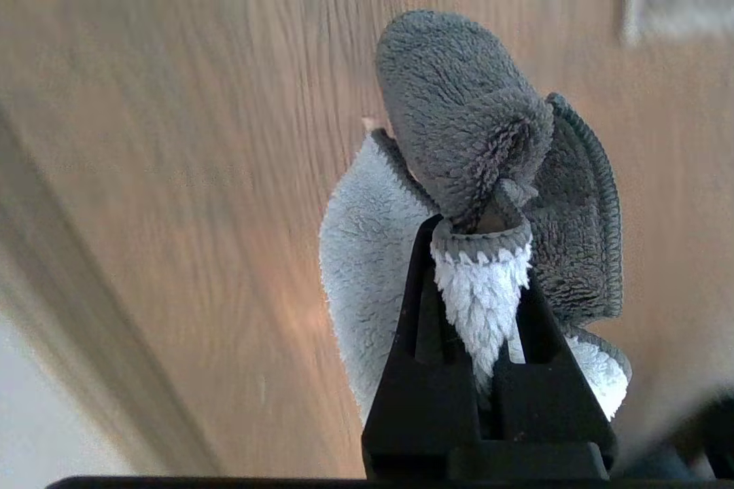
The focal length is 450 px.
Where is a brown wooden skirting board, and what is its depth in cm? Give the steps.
Location: (50, 291)
Endpoints: (27, 337), (108, 287)
Size in pixels = sqrt((108 - 27)^2 + (337 - 287)^2) = 95 px
Real size ≈ 6.7 cm
Depth = focal length * real size / size in pixels = 450 * 6.7 / 95 = 31.7 cm
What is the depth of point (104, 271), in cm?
35.4
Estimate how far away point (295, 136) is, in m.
0.306
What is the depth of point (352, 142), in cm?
31.1
